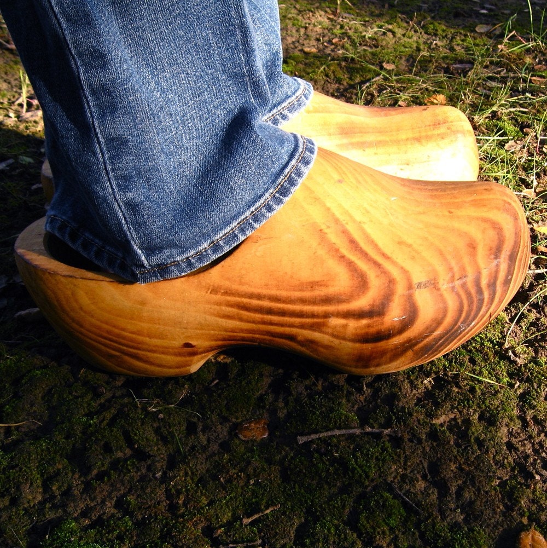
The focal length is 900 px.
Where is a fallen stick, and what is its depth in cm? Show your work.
Pixel: (347, 431)
Edges: (296, 439), (394, 430)
Apparent size = √((394 − 296)² + (439 − 430)²) = 98 px
Actual size ≈ 6.0 cm
Depth = focal length × actual size / apparent size = 900 × 6.0 / 98 = 55.1 cm
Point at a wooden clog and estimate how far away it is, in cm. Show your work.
Pixel: (310, 280)
Edges: (50, 318), (529, 245)
Apparent size = √((529 − 50)² + (318 − 245)²) = 485 px
Actual size ≈ 28.7 cm
Depth = focal length × actual size / apparent size = 900 × 28.7 / 485 = 53.3 cm
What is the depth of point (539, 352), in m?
0.608
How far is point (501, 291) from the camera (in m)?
0.544
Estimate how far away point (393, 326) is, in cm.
52.8
